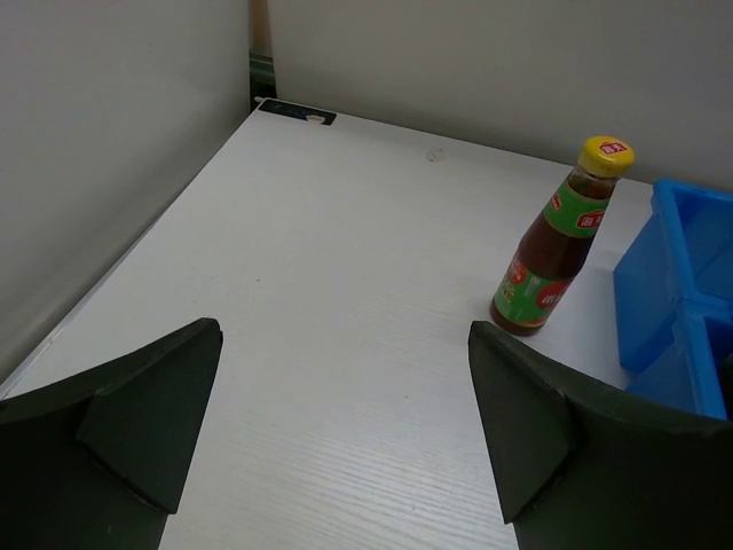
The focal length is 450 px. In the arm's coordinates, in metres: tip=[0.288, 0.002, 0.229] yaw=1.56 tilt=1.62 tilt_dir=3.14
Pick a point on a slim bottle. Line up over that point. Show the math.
Slim bottle: pixel (551, 254)
Going straight down, the gripper lands at: (317, 513)
Error right in the image ≈ 0.165 m
Error up in the image ≈ 0.161 m
Image right, in the arm's axes = (cos(yaw), sin(yaw)) = (cos(1.56), sin(1.56)) = (0.011, 1.000)
Image up, in the arm's axes = (-sin(yaw), cos(yaw)) = (-1.000, 0.011)
Move = error right * image right + error up * image up = 0.165 * (0.011, 1.000) + 0.161 * (-1.000, 0.011) = (-0.159, 0.167) m
Goal = tip + move = (0.288, 0.002) + (-0.159, 0.167) = (0.129, 0.169) m
Length of the move = sqrt((-0.159)^2 + 0.167^2) = 0.231 m
Lined up before moving (within 0.02 m)? 0.231 >= 0.02, so no
